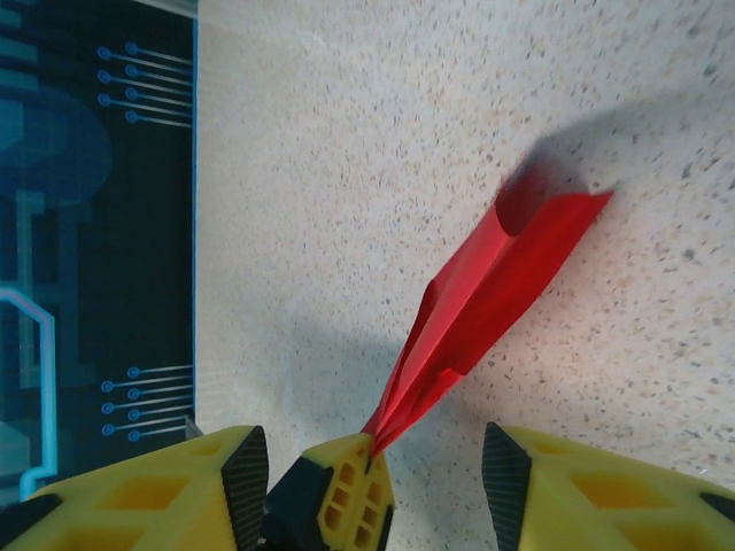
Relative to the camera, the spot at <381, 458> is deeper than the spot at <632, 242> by 68 millimeters.
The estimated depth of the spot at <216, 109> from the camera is 656 millimeters.
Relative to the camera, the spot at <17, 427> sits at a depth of 671 millimeters.
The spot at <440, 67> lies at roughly 279 millimeters from the camera.
